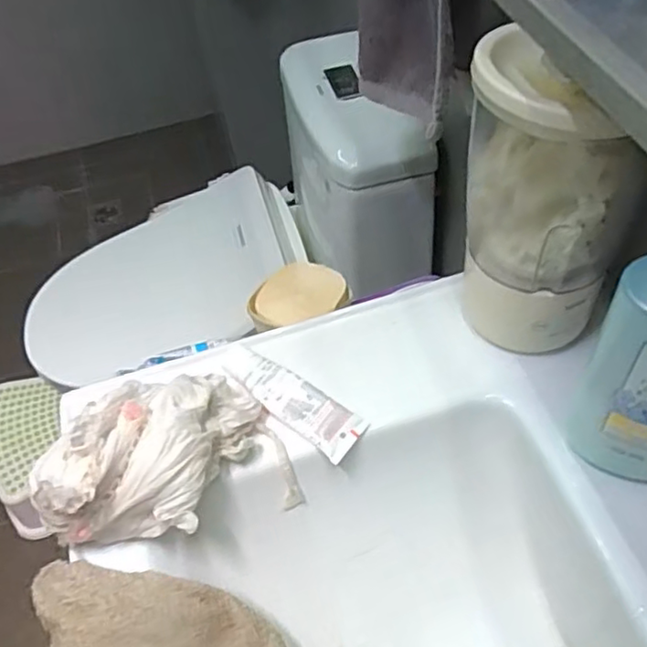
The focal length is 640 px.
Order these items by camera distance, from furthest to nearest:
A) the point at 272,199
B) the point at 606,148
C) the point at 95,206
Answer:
the point at 95,206 > the point at 272,199 > the point at 606,148

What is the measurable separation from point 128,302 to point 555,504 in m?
0.93

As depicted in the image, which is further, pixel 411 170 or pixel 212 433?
pixel 411 170

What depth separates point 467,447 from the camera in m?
0.56

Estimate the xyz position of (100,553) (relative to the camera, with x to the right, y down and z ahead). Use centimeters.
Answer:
(-17.0, 17.5, 49.5)

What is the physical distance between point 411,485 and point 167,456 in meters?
0.22

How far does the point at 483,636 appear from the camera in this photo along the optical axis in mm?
559

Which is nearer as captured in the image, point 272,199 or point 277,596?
point 277,596

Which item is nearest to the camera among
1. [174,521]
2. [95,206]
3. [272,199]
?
[174,521]

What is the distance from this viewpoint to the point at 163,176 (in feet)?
6.76

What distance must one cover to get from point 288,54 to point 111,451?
803mm

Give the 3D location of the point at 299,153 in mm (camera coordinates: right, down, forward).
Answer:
(-40, -286, 1094)

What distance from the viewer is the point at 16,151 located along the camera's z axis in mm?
2385

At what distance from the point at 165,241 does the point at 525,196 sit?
911mm

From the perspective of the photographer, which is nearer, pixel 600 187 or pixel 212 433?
pixel 600 187

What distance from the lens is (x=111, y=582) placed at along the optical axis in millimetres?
464

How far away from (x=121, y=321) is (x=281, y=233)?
0.35m

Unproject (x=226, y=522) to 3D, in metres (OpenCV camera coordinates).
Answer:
(-0.080, 0.164, 0.534)

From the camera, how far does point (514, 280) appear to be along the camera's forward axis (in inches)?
19.49

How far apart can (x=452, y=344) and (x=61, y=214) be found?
5.849 feet

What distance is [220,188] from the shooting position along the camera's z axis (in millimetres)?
1252

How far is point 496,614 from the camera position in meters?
0.56

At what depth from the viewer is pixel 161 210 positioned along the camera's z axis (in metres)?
1.30
